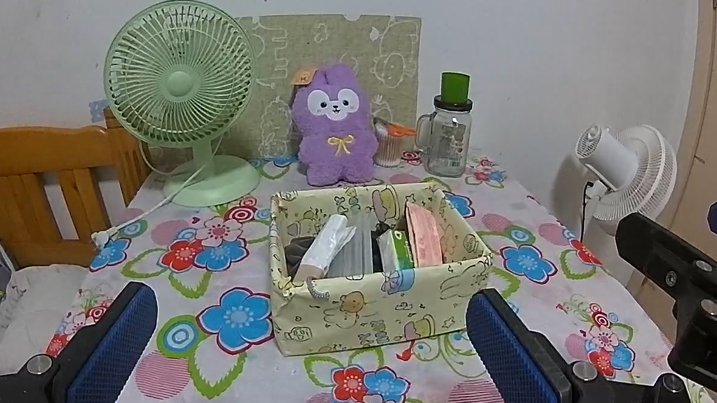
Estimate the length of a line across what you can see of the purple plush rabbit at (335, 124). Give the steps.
Actual span ≈ 13.4 cm
Edges: (298, 130), (372, 120)
Apparent span = √((372 - 298)² + (130 - 120)²) = 75 px
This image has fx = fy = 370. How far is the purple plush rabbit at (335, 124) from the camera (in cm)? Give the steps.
Distance = focal length × actual span / apparent span = 370 × 13.4 / 75 = 66.1 cm
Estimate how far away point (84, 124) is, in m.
0.69
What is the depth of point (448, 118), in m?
0.63
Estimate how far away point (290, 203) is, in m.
0.42
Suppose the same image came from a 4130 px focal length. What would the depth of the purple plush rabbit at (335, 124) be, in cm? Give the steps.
Distance = focal length × actual span / apparent span = 4130 × 13.4 / 75 = 737.9 cm
